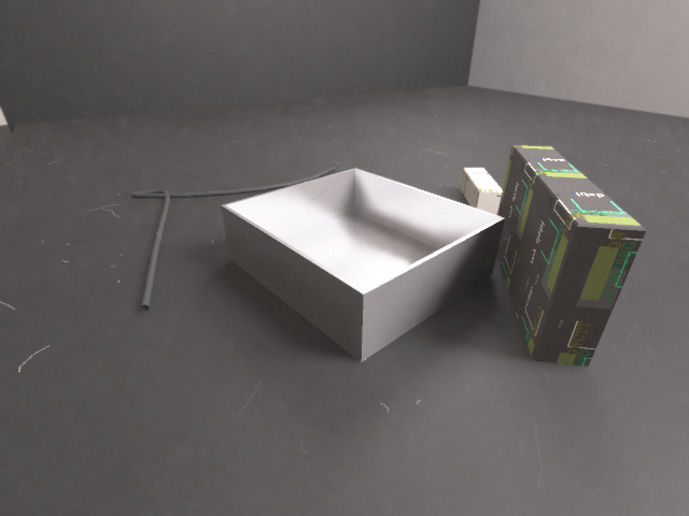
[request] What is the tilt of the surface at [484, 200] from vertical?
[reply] 1 deg
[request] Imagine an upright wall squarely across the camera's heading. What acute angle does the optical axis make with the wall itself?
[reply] 60 deg
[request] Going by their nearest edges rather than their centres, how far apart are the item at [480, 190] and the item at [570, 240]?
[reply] 2.0 inches
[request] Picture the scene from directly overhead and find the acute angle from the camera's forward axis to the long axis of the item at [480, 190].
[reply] 2 deg
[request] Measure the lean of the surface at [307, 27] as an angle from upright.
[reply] 0 deg
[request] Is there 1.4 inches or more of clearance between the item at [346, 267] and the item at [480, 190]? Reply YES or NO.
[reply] YES
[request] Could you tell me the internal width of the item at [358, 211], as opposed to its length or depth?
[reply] 4.5 inches
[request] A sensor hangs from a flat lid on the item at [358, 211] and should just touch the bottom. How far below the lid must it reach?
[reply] 1.5 inches
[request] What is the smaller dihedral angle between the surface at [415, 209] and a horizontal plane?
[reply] 90 deg
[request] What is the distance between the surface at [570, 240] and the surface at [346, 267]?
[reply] 5.4 inches
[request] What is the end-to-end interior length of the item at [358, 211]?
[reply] 5.0 inches
